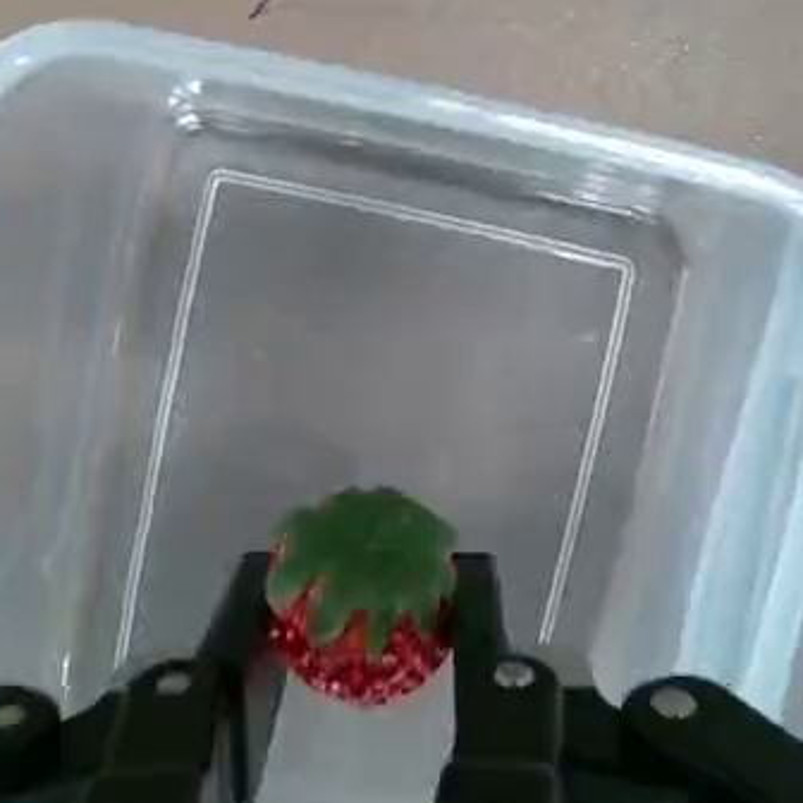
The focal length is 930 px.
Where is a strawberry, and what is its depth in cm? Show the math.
Position in the image: (359, 581)
Edge pixels: (354, 703), (364, 490)
Apparent size = √((364 - 354)² + (703 - 490)²) = 213 px
Real size ≈ 3.3 cm
Distance = focal length · real size / apparent size = 930 · 3.3 / 213 = 14.4 cm
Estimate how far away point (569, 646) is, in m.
0.194
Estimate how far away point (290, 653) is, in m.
0.136
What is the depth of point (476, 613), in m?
0.127
